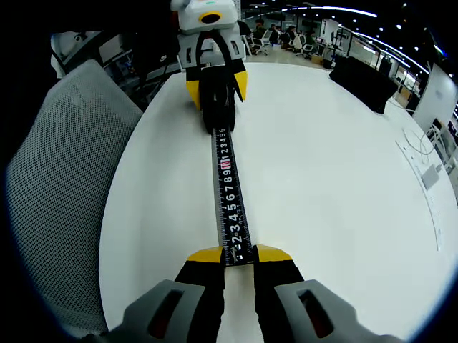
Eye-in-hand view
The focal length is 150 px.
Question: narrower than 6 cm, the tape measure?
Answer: Yep

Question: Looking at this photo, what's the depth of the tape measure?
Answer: 12.7 cm

